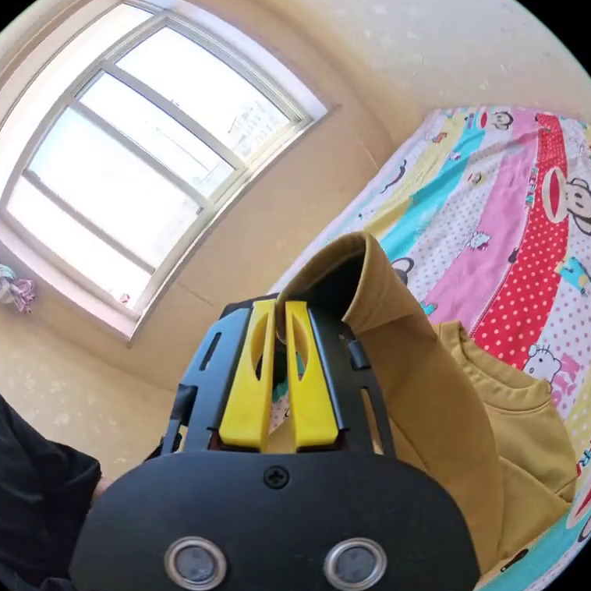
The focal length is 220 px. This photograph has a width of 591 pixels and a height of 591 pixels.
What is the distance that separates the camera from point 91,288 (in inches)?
33.69

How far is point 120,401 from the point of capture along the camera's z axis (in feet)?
2.729

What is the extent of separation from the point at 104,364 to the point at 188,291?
0.706 m

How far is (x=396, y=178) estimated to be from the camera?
1.890 feet

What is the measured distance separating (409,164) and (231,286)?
89.6cm

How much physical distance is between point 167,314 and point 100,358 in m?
0.546

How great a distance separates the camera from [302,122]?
97.1cm

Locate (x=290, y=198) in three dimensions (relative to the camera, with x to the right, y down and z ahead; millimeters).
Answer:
(-18, -454, 968)

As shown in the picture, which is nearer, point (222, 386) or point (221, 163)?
point (222, 386)

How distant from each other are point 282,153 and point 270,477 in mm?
1076

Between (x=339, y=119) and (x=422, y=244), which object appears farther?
(x=339, y=119)

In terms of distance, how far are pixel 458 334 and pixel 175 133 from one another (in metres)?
1.302

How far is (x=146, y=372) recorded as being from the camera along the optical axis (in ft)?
3.406

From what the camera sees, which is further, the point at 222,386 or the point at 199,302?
the point at 199,302

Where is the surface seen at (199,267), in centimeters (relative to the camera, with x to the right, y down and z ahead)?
(-43.7, -13.6, 93.7)

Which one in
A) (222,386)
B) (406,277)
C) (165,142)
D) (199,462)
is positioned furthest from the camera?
(165,142)

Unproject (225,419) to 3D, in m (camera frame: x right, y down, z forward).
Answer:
(-0.022, 0.039, 0.059)

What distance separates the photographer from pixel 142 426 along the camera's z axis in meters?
0.831

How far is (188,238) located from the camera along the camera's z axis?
99.4 centimetres

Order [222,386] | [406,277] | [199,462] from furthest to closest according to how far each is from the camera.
1. [406,277]
2. [222,386]
3. [199,462]

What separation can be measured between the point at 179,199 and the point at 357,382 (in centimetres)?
117.4

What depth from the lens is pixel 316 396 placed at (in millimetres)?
69

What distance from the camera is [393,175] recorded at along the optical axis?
59.4 cm
